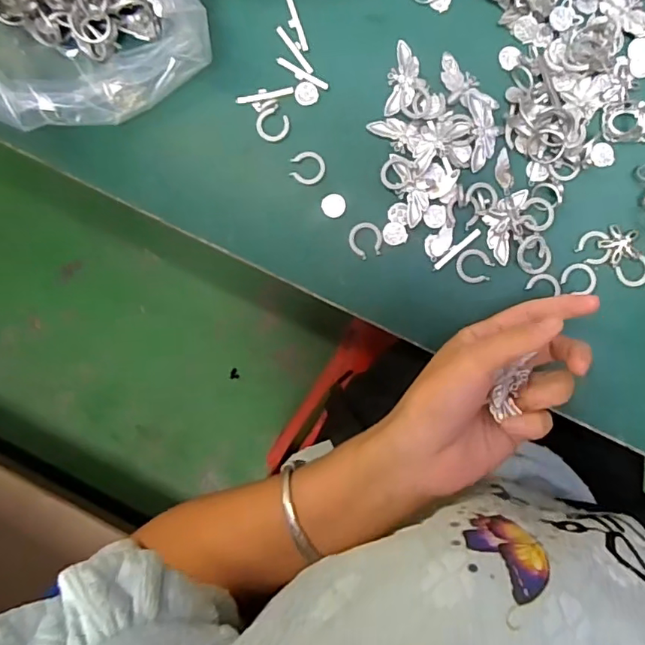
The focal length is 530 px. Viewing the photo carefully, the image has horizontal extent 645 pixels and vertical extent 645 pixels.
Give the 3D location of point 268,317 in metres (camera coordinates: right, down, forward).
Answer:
(-0.100, -0.017, 1.077)

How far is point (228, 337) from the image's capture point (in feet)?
3.625

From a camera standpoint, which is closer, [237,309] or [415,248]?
[415,248]

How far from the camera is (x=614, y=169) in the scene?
0.309m

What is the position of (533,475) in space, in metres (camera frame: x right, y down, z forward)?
(0.164, 0.115, 0.398)

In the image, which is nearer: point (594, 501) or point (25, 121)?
point (25, 121)

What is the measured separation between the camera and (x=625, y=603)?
0.712 ft

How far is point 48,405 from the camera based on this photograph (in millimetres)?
1103

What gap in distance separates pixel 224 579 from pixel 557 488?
0.257 m

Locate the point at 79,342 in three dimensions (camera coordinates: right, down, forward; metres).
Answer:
(-0.469, 0.028, 1.114)

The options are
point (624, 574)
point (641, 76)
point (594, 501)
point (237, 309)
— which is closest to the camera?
point (624, 574)

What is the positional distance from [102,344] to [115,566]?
958 mm

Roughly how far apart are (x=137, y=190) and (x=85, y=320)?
83.4cm

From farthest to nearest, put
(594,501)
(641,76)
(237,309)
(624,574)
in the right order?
(237,309) → (594,501) → (641,76) → (624,574)

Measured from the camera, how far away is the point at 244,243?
350 mm

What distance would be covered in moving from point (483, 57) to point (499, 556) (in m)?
0.287

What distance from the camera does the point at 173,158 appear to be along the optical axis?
35.0 cm

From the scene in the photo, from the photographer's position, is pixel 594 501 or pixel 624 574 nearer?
pixel 624 574

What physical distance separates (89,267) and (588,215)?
1010mm

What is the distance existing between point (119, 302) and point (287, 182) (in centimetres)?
86.9

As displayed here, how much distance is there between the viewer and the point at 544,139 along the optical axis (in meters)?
0.310

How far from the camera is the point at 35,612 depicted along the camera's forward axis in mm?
215

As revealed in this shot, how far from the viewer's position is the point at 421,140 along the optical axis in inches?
12.62
